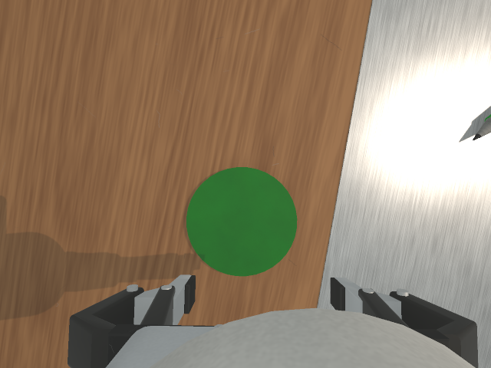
**Question:** For a straight-on approach to the coaster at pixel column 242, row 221, what lateral and vertical repositioning does the gripper need first (millimetres)?
**Answer:** Left: 13 millimetres, up: 27 millimetres

**Question:** Is pixel column 21, row 142 positioned less than 130 millimetres from the arm's fingertips?
**Answer:** No

**Question:** Estimate how far pixel column 462, row 238 sits to the left or right of the gripper tips. Answer in millimetres.
**Answer:** Right: 196 millimetres

**Question:** Relative to my gripper, is pixel column 336, row 176 on the left or the right?
**Answer:** Right

**Question:** Looking at this wrist-camera photo, should the end effector go up or down to be pointed right at pixel column 462, row 238?
**Answer:** Up

